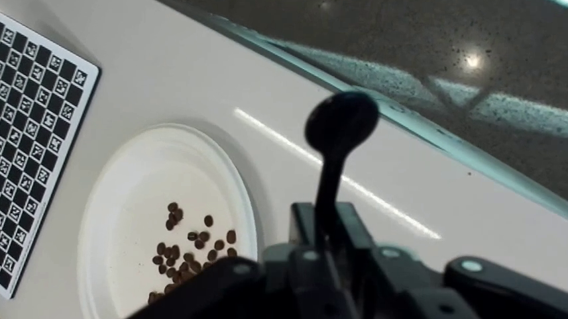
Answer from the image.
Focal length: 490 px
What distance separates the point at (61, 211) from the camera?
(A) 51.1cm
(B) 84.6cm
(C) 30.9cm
A
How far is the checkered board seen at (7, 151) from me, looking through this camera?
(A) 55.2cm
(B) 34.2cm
A
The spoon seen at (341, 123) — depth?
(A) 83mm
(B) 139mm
B
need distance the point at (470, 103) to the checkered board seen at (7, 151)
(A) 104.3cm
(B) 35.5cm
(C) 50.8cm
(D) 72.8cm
A
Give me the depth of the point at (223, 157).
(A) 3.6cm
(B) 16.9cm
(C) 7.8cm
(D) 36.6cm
D
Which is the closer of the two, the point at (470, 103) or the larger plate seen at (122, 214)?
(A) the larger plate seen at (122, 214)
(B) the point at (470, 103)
A
